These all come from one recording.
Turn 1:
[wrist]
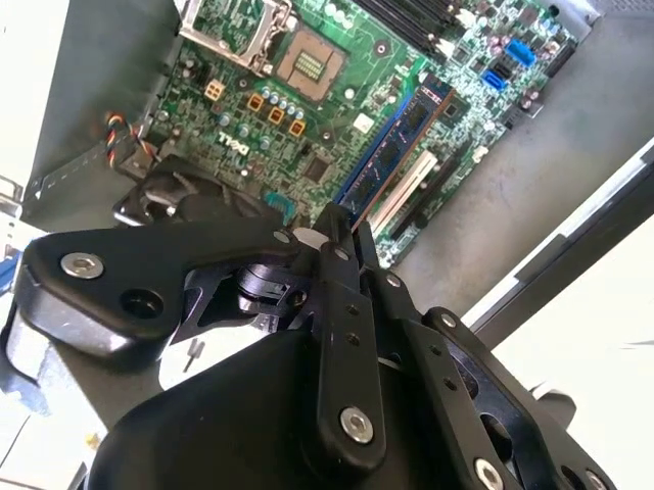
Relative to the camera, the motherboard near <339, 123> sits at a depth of 32.2 cm.
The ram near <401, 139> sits 14.8 cm from the camera.
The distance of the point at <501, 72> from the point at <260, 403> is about 30.7 cm.
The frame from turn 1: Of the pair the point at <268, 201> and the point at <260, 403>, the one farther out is the point at <268, 201>.
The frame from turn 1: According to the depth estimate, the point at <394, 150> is 14.9 cm from the camera.
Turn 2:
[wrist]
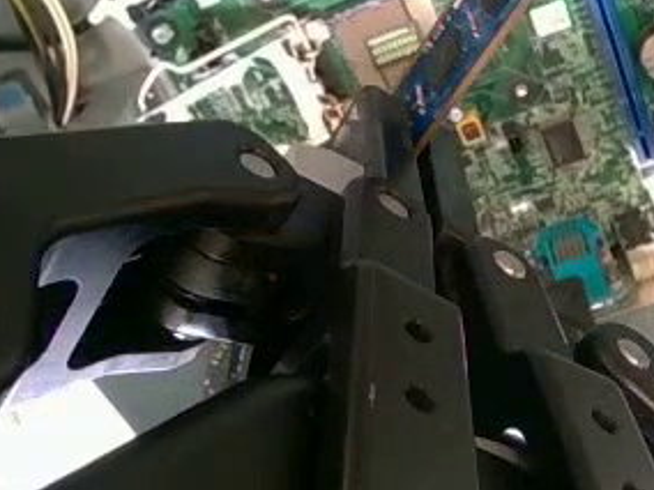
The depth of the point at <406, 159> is 14.0 cm.
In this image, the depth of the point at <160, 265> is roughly 10.8 cm.
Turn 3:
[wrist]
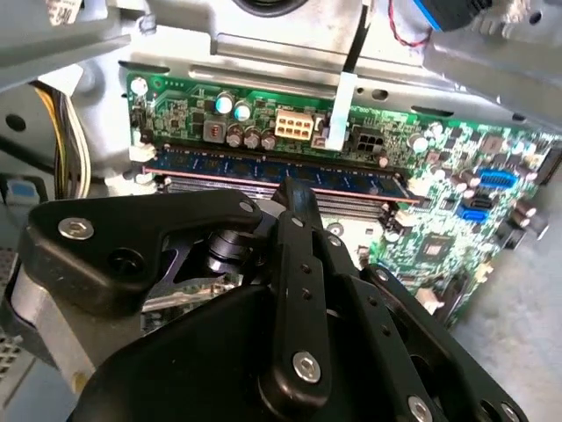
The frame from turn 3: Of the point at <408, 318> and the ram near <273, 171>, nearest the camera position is the point at <408, 318>.
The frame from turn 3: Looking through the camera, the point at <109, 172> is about 20.4 cm away.
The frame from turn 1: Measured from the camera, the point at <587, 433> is 81.6 cm away.
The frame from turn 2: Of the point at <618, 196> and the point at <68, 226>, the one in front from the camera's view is the point at <68, 226>.
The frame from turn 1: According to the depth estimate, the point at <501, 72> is 29.5 cm from the camera.
